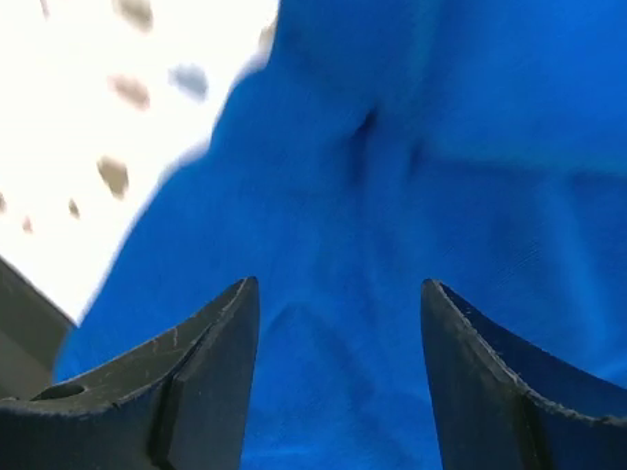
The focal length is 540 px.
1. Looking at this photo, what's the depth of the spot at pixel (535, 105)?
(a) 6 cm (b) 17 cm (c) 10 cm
(b) 17 cm
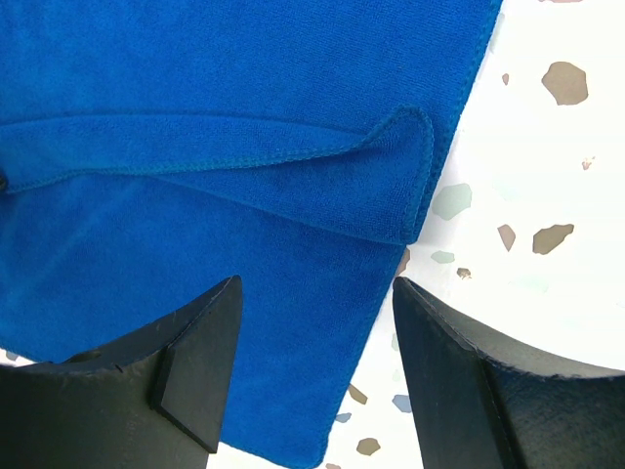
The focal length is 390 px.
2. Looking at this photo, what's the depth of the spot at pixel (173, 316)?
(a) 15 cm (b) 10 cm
(b) 10 cm
